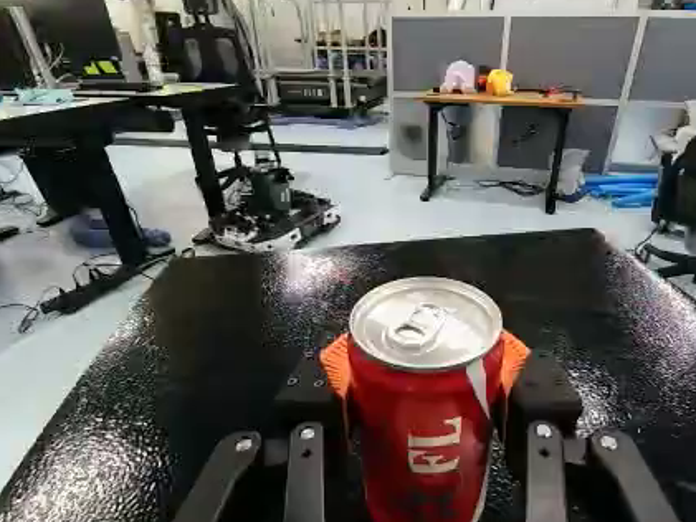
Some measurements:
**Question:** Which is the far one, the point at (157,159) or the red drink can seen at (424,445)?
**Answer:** The point at (157,159).

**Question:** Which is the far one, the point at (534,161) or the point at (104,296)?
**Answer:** The point at (534,161).

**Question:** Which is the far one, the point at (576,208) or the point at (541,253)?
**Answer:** The point at (576,208).

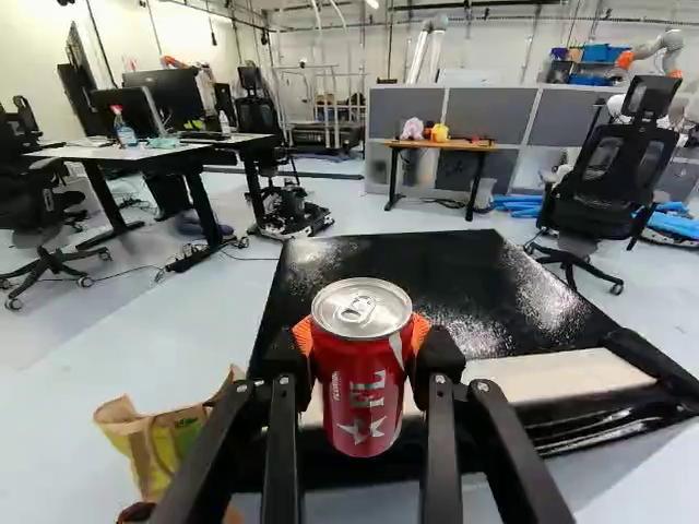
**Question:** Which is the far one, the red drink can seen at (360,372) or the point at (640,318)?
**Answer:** The point at (640,318).

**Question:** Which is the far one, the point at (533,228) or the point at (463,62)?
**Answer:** The point at (463,62).

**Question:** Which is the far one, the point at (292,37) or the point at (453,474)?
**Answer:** The point at (292,37).

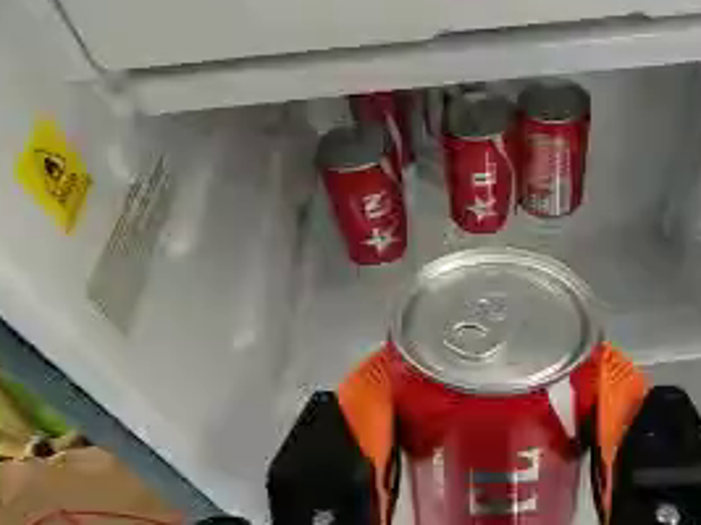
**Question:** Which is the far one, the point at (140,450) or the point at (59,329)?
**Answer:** The point at (140,450).

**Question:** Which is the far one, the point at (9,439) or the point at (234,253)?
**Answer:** The point at (9,439).

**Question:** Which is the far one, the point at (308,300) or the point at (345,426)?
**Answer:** The point at (308,300).

